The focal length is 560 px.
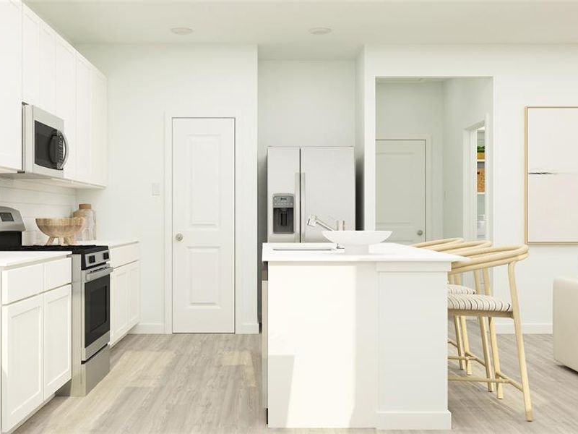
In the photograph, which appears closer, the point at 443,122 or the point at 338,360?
the point at 338,360

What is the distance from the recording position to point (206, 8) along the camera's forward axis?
420 cm

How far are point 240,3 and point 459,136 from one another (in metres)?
3.02

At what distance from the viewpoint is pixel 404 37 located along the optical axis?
4983mm

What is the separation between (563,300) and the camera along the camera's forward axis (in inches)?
155

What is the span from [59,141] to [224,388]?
1956 mm

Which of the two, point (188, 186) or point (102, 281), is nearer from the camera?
point (102, 281)

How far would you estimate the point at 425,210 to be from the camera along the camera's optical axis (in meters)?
6.47

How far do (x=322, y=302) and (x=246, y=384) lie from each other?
1.07 m

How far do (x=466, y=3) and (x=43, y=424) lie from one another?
396 cm

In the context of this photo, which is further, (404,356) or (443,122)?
(443,122)

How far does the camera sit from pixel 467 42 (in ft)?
17.0

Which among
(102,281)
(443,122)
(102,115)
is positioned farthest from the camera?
(443,122)

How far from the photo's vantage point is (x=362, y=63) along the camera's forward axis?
5.33m

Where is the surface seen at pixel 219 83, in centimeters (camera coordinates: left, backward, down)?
(65, -513, -123)

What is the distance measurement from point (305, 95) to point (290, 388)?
12.1ft

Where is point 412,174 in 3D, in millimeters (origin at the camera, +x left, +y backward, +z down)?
(-1414, -6487, -487)

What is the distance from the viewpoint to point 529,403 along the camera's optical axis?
9.72 feet

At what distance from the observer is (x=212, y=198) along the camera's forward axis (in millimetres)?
5121

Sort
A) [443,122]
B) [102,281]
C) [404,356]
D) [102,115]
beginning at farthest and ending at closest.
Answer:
[443,122] → [102,115] → [102,281] → [404,356]

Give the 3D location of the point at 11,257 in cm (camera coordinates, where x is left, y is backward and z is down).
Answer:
(138, -270, 20)

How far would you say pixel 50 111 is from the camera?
3.68m

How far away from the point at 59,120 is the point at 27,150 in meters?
0.58
